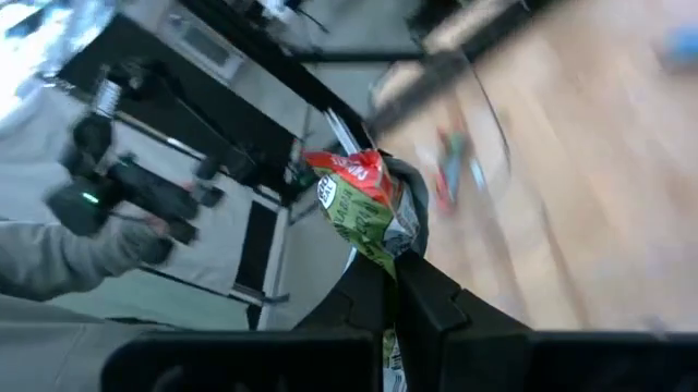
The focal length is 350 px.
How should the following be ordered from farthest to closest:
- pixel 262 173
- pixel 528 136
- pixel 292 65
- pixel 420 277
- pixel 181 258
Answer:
pixel 181 258
pixel 262 173
pixel 292 65
pixel 528 136
pixel 420 277

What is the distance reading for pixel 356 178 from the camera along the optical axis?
8.8cm

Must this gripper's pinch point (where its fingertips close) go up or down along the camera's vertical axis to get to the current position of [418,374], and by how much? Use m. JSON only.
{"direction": "down", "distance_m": 0.019}

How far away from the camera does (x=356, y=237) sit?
0.088 metres

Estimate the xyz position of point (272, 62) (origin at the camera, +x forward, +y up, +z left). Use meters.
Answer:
(0.568, 0.219, 0.125)

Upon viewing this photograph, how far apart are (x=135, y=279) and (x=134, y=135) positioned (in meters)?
0.961

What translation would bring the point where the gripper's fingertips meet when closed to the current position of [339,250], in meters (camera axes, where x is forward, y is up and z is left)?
(2.029, -0.305, 0.070)

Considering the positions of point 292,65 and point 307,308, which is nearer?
point 292,65

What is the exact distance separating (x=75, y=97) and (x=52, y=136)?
0.342 meters

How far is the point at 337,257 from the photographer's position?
212.4 cm

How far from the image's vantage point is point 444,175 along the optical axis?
508 mm

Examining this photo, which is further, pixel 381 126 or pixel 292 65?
pixel 381 126

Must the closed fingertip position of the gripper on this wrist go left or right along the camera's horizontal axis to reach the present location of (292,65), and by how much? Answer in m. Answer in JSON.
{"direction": "left", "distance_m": 0.104}

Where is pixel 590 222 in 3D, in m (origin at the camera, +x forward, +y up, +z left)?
(0.330, -0.024, -0.228)

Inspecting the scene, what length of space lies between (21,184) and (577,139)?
7.584 feet

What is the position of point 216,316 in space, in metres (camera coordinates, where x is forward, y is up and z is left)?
(2.091, -0.709, 0.793)

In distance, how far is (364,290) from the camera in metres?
0.073

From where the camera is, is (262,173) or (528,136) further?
(262,173)

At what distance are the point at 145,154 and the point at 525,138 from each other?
2.405m

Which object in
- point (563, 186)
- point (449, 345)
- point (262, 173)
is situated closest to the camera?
point (449, 345)

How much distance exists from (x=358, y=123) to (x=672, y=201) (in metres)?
0.475

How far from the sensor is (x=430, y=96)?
0.622 metres

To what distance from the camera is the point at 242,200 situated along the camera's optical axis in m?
2.675

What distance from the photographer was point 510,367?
0.041 meters

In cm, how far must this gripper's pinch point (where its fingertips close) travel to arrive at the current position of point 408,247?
1.7

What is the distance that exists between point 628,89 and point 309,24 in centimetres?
479.0

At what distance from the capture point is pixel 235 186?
2689 mm
